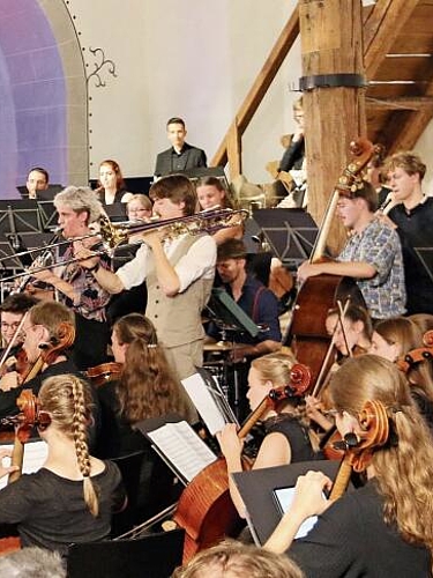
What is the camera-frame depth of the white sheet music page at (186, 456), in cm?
409.4
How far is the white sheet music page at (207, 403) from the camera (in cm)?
442.2
